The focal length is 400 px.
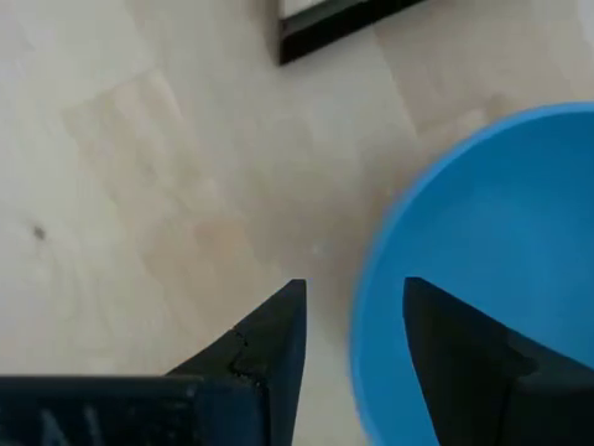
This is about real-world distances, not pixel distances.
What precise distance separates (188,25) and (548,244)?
19.3cm

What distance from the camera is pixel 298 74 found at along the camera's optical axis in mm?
178

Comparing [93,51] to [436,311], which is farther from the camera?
[93,51]

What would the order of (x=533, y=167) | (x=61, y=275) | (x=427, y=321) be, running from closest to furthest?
(x=427, y=321), (x=533, y=167), (x=61, y=275)

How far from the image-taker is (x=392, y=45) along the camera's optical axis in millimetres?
179

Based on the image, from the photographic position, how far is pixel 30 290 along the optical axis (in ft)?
0.600

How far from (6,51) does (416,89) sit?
0.177 m

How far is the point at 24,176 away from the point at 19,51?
5.2cm

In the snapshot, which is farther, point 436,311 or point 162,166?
point 162,166

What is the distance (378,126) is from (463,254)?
72 mm

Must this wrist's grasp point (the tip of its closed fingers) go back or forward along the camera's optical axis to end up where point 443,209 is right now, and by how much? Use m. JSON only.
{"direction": "forward", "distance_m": 0.070}

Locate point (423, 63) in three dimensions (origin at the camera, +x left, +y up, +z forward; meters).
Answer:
(-0.058, 0.073, 0.180)

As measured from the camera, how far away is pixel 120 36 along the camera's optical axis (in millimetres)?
173

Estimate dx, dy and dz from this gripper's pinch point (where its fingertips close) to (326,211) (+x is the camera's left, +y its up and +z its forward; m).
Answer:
(0.002, 0.025, 0.076)

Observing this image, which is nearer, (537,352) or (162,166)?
(537,352)

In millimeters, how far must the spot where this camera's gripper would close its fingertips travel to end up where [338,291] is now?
82

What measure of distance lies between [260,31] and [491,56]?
107mm

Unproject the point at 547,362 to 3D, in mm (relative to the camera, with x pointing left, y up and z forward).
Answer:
(-39, -22, 59)

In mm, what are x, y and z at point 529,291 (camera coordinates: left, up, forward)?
(-114, -34, 189)

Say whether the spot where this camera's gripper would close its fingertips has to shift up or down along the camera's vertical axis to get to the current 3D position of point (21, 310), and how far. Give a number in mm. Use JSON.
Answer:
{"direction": "down", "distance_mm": 20}

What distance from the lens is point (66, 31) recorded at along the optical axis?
0.564 feet

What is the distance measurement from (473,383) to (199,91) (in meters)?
0.158

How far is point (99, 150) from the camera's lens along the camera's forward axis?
178mm

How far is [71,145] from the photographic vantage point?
0.177m

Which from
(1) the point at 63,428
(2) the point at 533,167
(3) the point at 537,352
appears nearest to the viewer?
(1) the point at 63,428

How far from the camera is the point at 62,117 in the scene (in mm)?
176

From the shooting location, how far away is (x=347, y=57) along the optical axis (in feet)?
0.585
